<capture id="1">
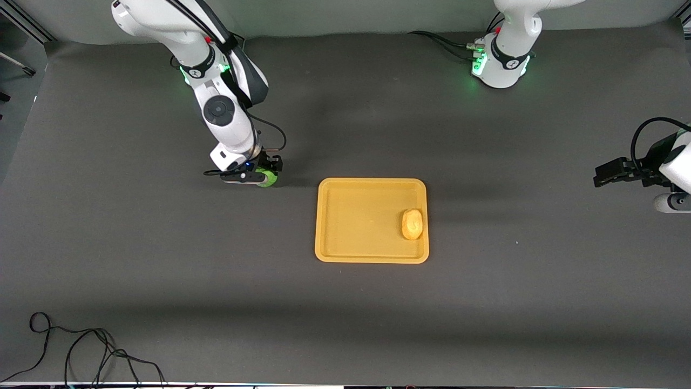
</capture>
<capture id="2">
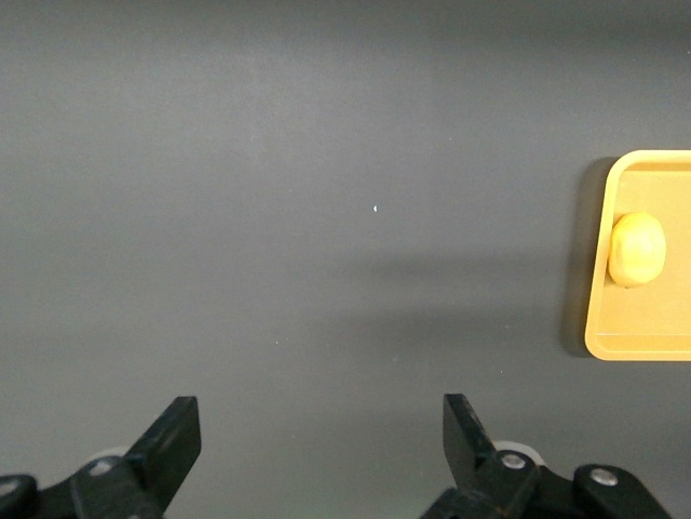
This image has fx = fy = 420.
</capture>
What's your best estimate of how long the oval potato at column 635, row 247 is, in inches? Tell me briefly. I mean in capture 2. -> Somewhere around 3 in.
